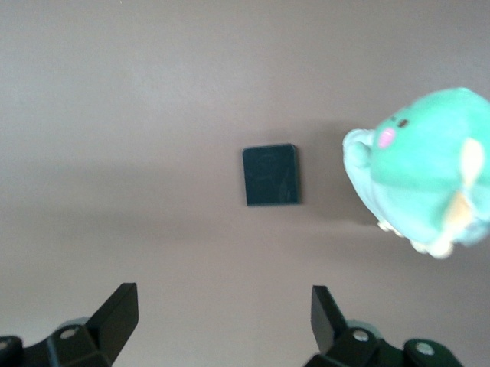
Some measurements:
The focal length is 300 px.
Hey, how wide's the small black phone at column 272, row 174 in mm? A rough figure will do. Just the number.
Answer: 75
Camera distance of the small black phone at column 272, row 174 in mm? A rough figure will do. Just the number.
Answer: 402
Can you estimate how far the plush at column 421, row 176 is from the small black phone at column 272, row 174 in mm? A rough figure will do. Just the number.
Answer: 208
